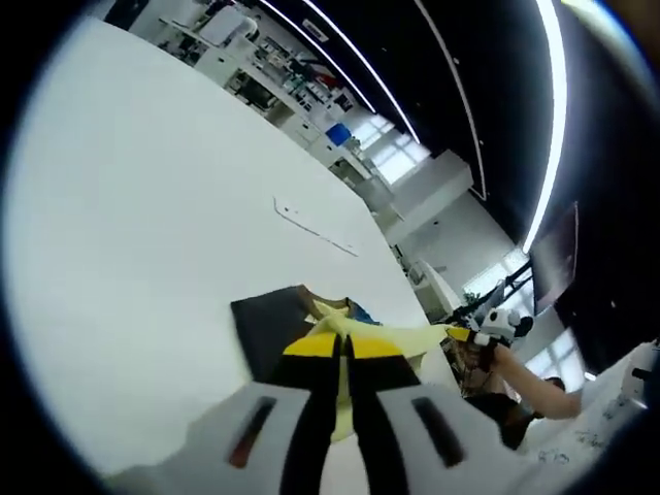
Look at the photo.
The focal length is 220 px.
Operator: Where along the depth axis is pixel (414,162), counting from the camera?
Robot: Around 211.7in.
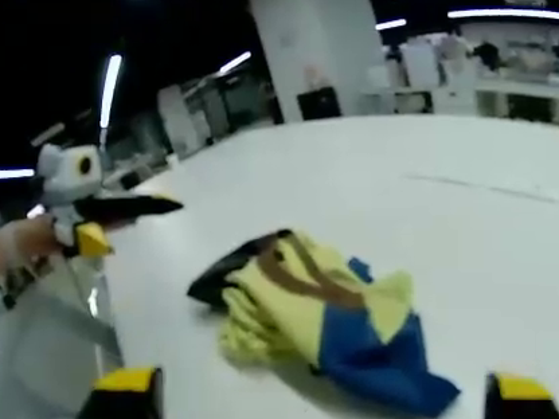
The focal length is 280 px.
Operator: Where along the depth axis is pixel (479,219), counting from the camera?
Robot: Around 12.6in.
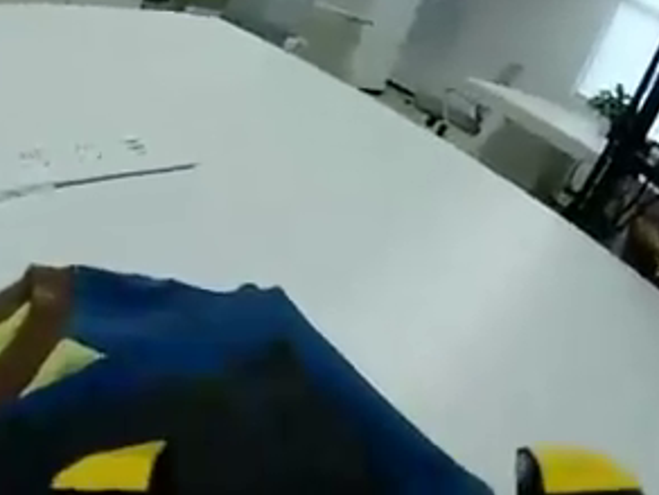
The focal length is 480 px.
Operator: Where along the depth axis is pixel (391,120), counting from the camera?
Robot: Around 26.6in.
